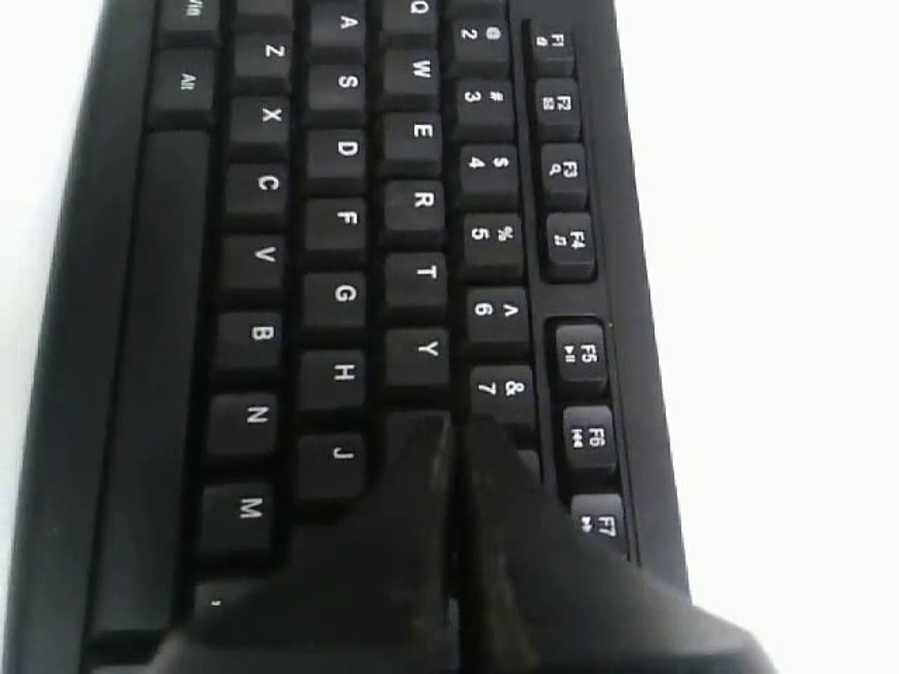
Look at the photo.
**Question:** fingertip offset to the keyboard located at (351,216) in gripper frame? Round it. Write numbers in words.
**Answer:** left two centimetres, up four centimetres, forward seven centimetres

